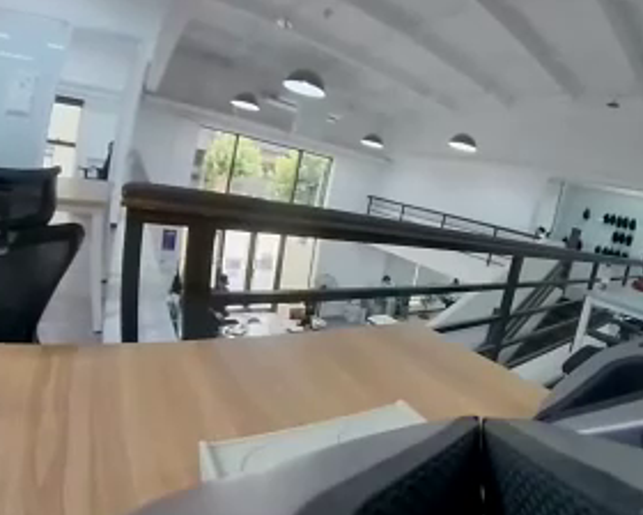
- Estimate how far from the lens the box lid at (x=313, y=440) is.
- 37.8 centimetres
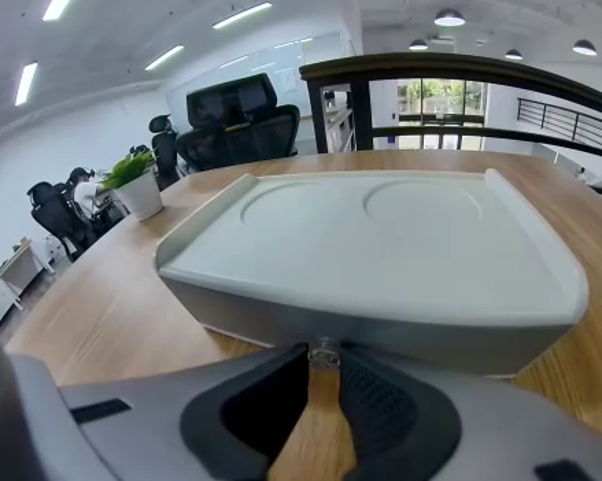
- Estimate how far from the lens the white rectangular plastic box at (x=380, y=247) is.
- 11.4 centimetres
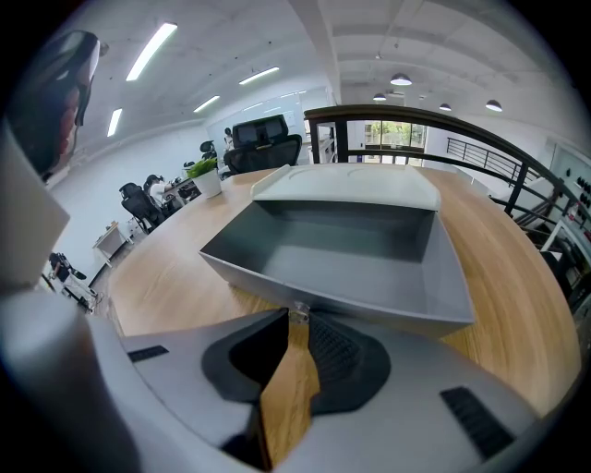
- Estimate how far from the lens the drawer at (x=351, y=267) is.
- 16.3 centimetres
